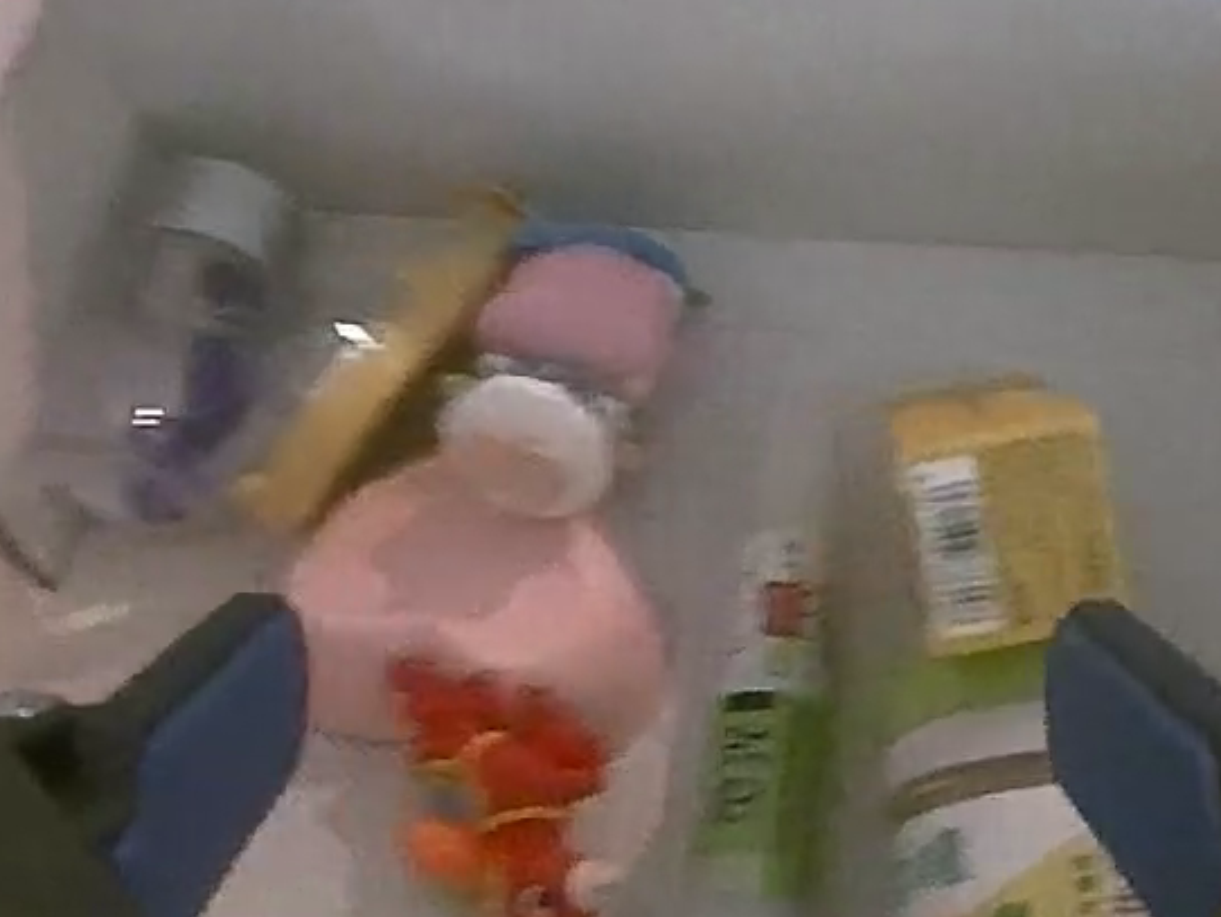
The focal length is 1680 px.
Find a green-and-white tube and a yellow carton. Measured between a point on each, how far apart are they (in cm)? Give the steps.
Green-and-white tube: at (764, 746), depth ~ 26.3 cm
Yellow carton: at (1001, 499), depth ~ 22.9 cm
Offset across the image ~ 5.5 cm
Depth offset = 26.3 - 22.9 = 3.4 cm
Total distance = sqrt(offset across the image**2 + depth offset**2) = sqrt(5.5**2 + 3.4**2) = 6.5 cm
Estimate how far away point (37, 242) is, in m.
0.310
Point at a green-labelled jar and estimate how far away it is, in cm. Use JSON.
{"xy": [1001, 859], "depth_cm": 22.2}
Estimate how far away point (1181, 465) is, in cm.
30.3
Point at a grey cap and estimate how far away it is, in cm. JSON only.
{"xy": [199, 251], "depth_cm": 32.6}
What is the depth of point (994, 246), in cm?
33.5
